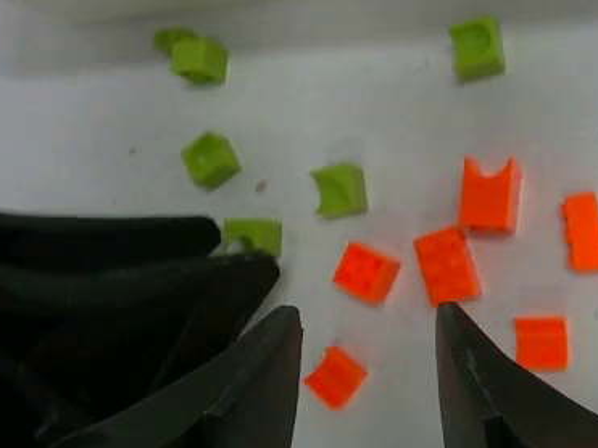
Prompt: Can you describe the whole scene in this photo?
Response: Small blocks in two bright colours, green and orange-red, are scattered over a pale, smooth surface. Dark gripper parts reach in from the left and the bottom of the view. The picture is a little blurry.

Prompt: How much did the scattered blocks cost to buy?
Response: The photo can't tell that

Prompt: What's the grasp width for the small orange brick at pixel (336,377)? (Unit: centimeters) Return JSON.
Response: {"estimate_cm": 1.7}

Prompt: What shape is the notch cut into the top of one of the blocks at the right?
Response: A rounded, U-like curve

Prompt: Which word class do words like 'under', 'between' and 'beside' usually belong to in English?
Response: Prepositions

